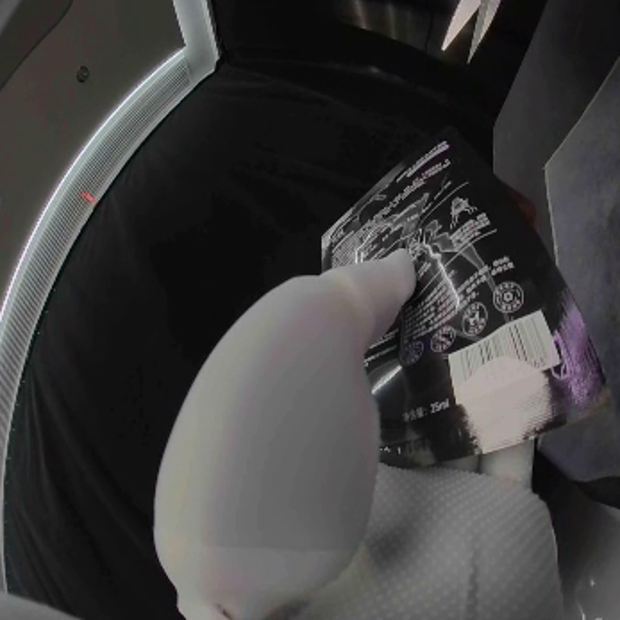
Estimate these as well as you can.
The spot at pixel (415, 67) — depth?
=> 87.7 cm.
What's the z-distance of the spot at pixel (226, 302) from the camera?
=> 73.2 cm.
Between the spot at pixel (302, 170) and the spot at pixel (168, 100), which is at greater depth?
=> The spot at pixel (168, 100).
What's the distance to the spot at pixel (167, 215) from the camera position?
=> 88.8 cm.
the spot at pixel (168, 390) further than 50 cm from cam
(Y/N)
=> Y.
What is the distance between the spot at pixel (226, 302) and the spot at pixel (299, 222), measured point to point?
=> 31.5 cm.
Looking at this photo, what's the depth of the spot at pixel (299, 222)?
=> 79.3 cm.
